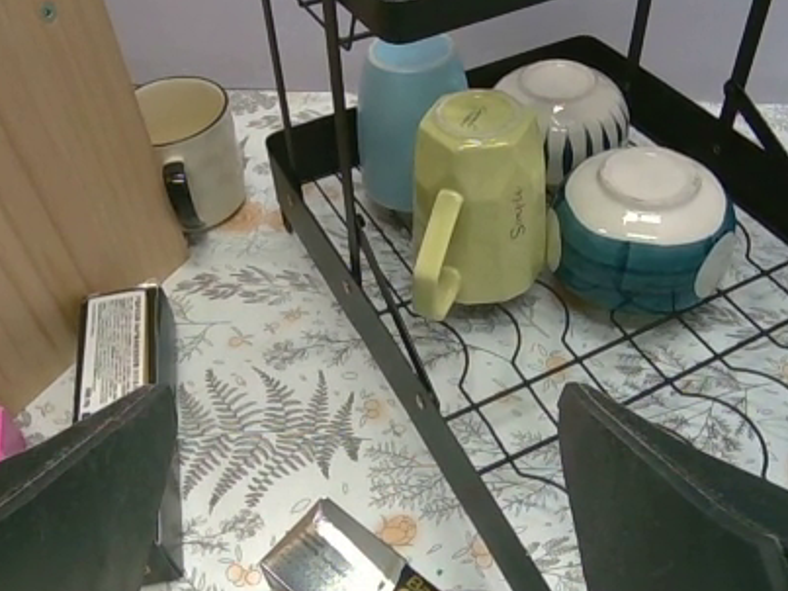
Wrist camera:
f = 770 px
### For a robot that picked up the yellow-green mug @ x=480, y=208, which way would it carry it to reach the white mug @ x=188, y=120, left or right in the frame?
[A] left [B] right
[A] left

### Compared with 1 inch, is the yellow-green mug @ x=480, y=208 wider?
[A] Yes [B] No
[A] Yes

